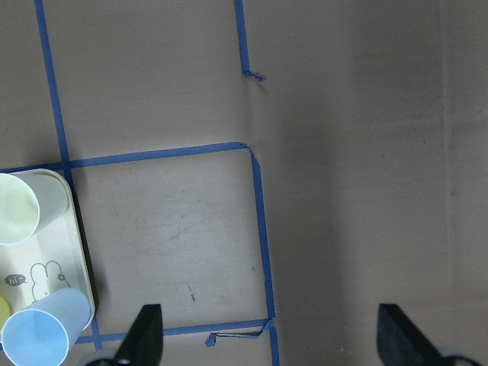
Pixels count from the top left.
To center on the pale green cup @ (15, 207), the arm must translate left.
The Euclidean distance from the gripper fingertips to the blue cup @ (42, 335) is 40.8 cm.
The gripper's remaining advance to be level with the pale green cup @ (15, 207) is 29.2 cm.
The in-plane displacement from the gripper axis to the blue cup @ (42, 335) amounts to 26.9 cm to the left and 16.2 cm down.
